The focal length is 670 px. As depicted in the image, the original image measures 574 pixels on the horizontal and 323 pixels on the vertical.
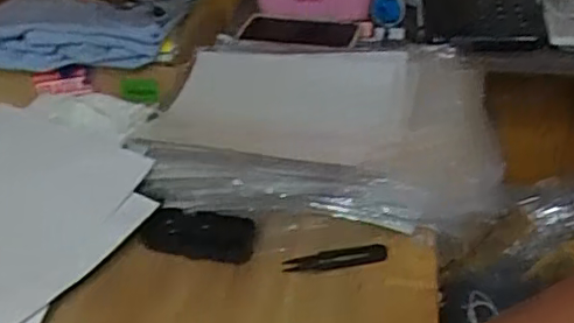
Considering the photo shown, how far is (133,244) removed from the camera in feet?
2.15

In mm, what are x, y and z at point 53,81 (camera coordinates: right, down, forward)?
(-298, -103, 888)

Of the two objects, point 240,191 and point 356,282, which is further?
point 240,191

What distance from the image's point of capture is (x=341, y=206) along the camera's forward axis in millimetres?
673

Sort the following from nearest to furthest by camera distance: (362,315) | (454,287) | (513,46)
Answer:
(362,315) → (513,46) → (454,287)

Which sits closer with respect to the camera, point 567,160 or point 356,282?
point 356,282

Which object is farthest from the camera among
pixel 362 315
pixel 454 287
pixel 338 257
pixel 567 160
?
pixel 567 160

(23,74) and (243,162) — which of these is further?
(23,74)

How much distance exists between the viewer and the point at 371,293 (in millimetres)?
604

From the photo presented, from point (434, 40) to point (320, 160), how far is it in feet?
0.91

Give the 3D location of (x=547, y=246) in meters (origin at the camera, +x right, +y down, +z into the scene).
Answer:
(0.367, 0.120, 0.923)

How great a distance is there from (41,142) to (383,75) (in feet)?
1.27

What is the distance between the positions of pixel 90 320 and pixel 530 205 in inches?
26.23

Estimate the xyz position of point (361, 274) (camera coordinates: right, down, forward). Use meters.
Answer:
(0.070, 0.106, 0.627)

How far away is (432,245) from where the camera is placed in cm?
66.0

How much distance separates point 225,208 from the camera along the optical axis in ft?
2.27

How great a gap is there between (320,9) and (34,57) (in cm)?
37.3

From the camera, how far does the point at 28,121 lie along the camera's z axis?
803 millimetres

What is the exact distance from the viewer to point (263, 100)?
0.78m

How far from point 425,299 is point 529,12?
465 millimetres

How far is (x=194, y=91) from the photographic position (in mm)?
794

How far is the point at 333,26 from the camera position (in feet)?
3.04

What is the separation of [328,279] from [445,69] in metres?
0.31
